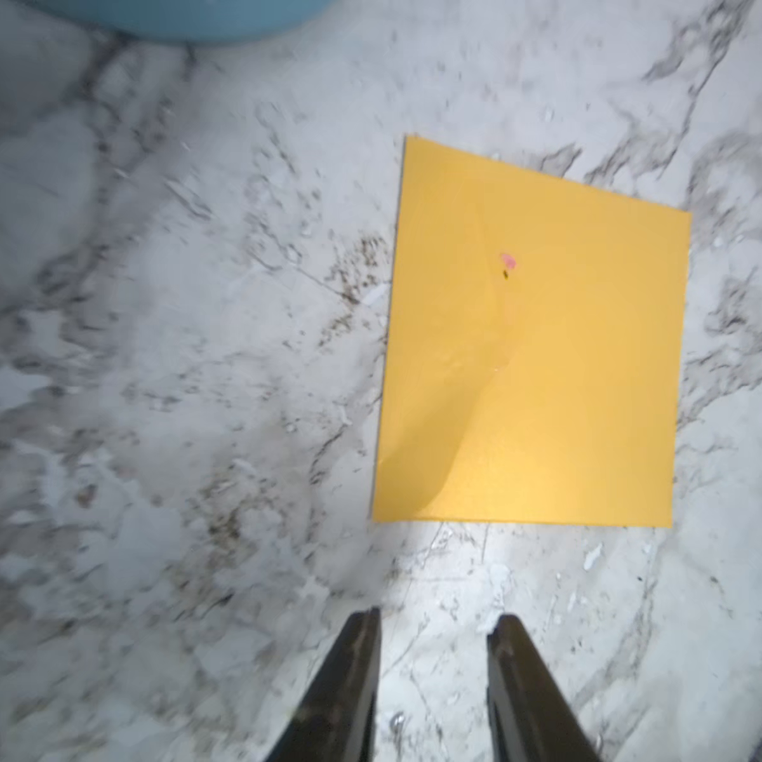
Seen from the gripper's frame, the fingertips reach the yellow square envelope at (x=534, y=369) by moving 34 mm to the right, 30 mm up and 65 mm forward.
